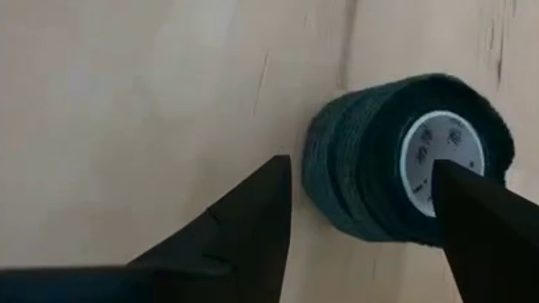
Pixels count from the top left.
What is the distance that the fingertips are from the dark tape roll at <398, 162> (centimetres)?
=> 1.4 centimetres
